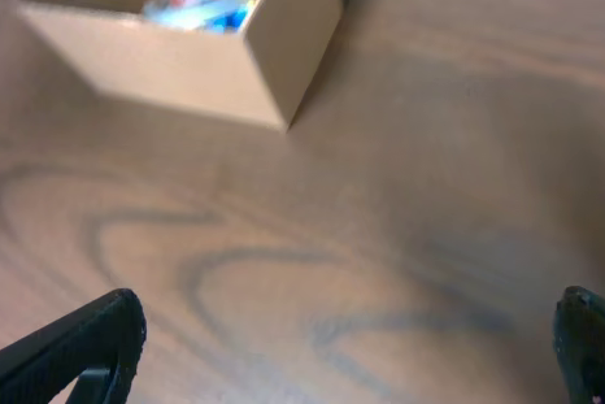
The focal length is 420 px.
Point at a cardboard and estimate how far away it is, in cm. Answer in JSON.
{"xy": [238, 74], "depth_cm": 28.3}
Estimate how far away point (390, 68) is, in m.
0.344
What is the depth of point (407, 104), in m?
0.323
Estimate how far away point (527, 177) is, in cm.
27.9
